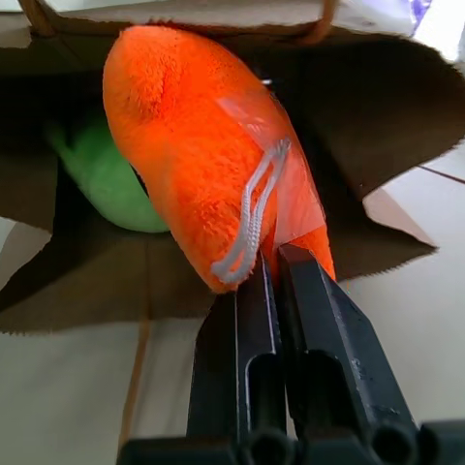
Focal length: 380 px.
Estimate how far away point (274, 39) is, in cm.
10.8
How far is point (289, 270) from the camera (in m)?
0.08
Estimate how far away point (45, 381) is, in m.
0.16
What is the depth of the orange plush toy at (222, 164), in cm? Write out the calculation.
Actual size ≈ 6.7 cm
Edge pixels: (137, 26), (274, 248)
Size in the image = √((274 - 137)² + (248 - 26)²) = 261 px
Depth = focal length · actual size / size in the image = 380 · 6.7 / 261 = 9.8 cm
